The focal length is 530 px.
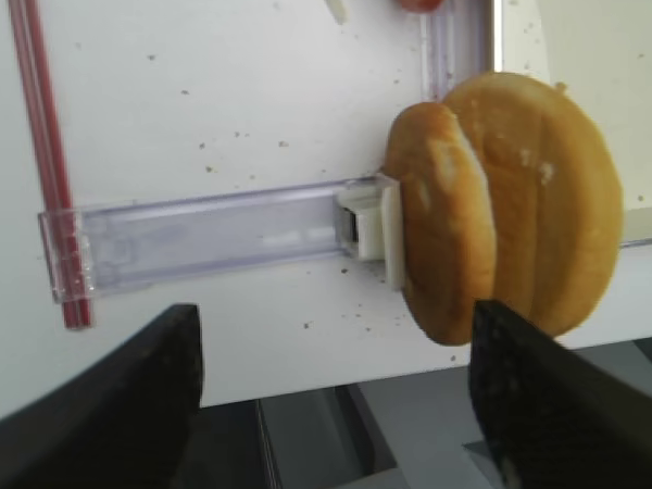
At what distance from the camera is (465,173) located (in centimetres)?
15.6

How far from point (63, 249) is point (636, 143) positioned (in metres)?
0.264

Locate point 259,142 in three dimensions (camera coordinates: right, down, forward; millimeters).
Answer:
(-29, -44, 231)

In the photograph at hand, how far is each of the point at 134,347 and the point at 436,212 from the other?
0.332 ft

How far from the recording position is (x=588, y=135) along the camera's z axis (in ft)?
0.505

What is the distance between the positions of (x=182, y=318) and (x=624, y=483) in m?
0.078

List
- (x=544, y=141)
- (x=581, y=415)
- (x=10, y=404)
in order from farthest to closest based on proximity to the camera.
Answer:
(x=10, y=404) → (x=544, y=141) → (x=581, y=415)

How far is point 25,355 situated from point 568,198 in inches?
8.95

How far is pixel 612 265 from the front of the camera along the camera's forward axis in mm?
160

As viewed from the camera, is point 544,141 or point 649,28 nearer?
point 544,141

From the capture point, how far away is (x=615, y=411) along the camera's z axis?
74 millimetres

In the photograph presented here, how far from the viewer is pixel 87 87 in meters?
0.216

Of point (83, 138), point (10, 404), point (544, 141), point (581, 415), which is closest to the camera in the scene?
point (581, 415)

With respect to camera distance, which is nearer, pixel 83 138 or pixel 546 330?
pixel 546 330

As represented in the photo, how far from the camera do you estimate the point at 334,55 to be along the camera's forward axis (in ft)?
0.742

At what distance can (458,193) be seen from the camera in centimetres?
15.5

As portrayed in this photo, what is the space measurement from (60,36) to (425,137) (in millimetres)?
151

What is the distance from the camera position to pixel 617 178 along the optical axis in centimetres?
15.4

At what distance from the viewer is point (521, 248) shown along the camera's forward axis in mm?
174

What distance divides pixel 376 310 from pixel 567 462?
18.0 cm

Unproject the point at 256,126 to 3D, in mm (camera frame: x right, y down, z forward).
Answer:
(-30, -51, 229)

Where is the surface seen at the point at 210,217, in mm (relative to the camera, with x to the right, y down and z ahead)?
(-51, -12, 235)

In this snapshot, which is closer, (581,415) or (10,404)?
(581,415)
